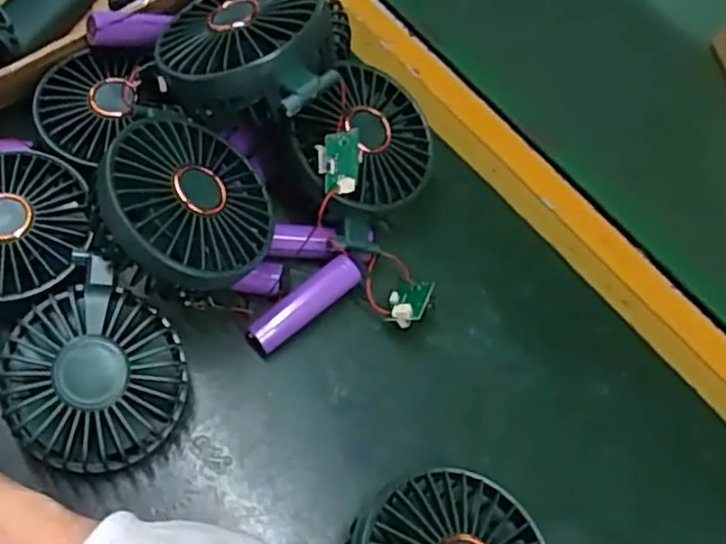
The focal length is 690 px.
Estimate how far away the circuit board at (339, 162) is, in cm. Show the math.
Opposite edges: (339, 131), (339, 195)
Real size ≈ 3.3 cm
Apparent size = 195 − 131 = 64 px
Distance = focal length × real size ÷ apparent size = 690 × 3.3 ÷ 64 = 35.6 cm
